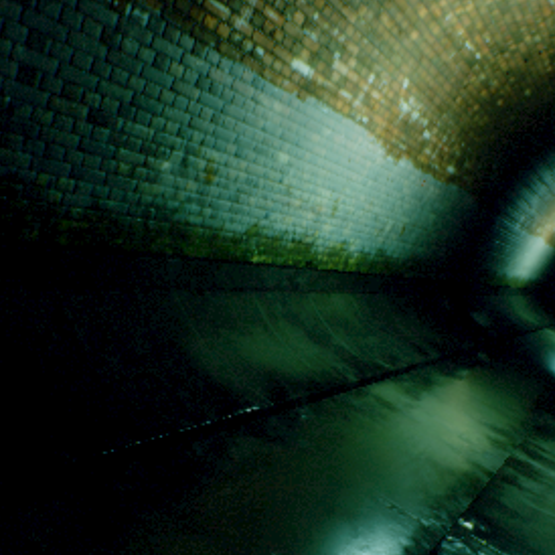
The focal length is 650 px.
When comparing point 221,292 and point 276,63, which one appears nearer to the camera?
point 276,63

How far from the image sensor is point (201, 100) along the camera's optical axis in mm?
5162

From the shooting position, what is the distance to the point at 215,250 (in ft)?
20.4

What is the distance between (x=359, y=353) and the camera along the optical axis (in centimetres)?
755

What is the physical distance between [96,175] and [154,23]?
1.02 m

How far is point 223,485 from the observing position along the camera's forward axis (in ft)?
12.7

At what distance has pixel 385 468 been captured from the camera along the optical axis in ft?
16.7

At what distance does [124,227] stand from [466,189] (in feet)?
25.8

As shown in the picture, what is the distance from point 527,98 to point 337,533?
8481mm

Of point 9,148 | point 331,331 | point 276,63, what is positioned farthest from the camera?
point 331,331

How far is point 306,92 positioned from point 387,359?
10.8 feet

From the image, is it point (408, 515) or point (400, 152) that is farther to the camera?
point (400, 152)

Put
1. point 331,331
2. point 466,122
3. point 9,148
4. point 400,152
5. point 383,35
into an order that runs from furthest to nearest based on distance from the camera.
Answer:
1. point 466,122
2. point 400,152
3. point 331,331
4. point 383,35
5. point 9,148

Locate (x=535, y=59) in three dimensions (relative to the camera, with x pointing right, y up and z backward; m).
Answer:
(3.42, 2.77, -9.16)

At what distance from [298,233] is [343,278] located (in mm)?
1567

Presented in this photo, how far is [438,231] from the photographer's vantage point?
11.5 meters

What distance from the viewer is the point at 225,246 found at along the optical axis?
6311 millimetres

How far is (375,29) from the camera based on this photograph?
21.4 ft

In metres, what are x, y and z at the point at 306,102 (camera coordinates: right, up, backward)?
(0.28, 1.52, -6.30)

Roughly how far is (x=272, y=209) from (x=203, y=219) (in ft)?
3.44

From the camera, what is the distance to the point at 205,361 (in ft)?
17.0

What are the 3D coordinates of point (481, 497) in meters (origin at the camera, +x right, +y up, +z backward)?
(1.67, -1.81, -5.03)

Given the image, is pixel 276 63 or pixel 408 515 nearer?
pixel 408 515
